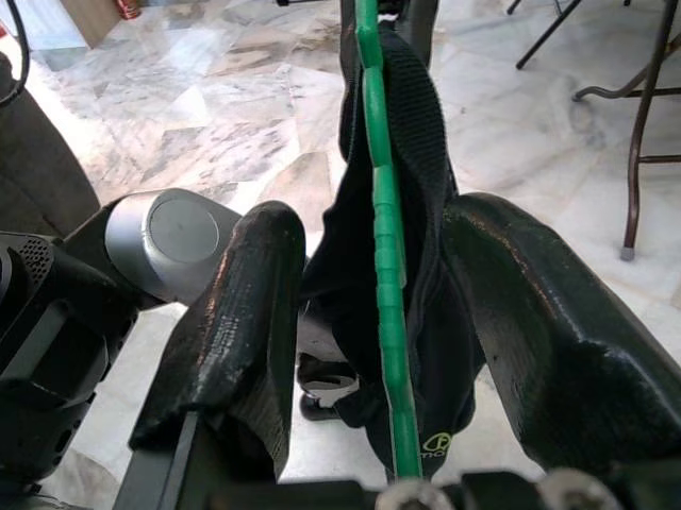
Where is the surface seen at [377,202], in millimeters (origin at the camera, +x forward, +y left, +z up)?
(102, -8, 12)

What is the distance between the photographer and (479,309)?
0.274 feet

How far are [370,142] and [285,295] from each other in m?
0.050

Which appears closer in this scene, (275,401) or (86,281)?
(275,401)

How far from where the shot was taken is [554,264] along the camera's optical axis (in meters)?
0.064

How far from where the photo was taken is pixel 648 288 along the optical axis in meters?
0.907

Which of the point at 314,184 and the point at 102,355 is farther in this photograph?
the point at 314,184

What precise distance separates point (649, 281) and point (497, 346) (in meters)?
1.049

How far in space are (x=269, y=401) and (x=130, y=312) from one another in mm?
280

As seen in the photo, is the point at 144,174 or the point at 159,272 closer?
the point at 159,272

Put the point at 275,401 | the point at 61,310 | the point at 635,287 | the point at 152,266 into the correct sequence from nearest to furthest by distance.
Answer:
1. the point at 275,401
2. the point at 61,310
3. the point at 152,266
4. the point at 635,287

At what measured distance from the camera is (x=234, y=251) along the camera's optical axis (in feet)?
0.243

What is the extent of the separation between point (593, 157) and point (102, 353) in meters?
1.285

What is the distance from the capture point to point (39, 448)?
0.245m

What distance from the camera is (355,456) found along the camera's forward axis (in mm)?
789

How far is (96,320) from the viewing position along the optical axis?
0.274m

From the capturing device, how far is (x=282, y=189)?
1146mm

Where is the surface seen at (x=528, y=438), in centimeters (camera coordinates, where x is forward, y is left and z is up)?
(7.0, -3.0, -3.0)

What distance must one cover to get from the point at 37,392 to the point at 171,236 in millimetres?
126

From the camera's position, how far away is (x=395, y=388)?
93 mm

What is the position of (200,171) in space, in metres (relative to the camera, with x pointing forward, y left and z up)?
(1.268, 0.425, 0.241)

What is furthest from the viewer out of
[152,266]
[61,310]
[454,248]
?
[152,266]

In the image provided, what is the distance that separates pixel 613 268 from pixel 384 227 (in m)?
1.039
